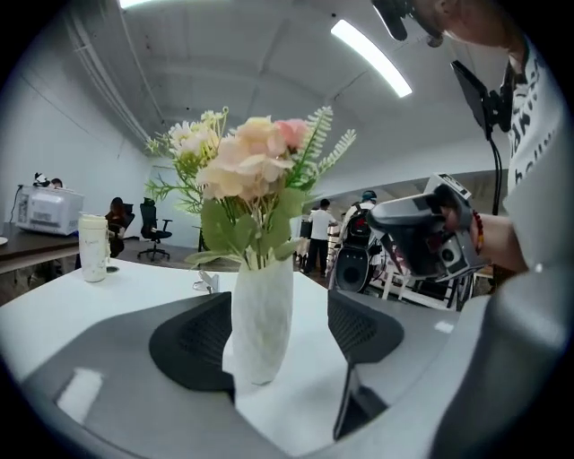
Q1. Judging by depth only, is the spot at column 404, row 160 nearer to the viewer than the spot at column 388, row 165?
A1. Yep

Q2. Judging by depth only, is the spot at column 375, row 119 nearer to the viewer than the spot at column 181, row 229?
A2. Yep

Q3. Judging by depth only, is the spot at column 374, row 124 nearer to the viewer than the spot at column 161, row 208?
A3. Yep

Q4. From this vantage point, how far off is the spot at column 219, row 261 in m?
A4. 2.91

